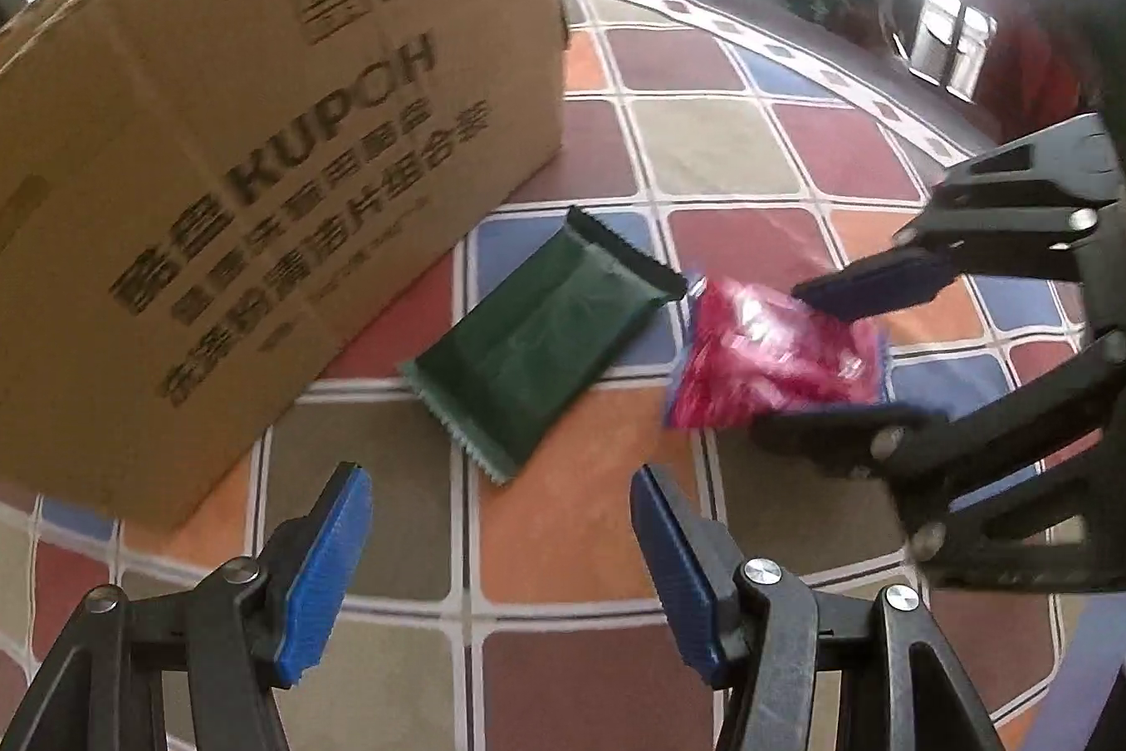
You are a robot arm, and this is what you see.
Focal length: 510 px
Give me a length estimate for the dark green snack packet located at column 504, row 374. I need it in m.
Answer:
0.088
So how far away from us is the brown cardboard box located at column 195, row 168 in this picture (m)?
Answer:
0.091
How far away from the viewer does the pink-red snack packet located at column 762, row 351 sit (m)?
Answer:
0.127
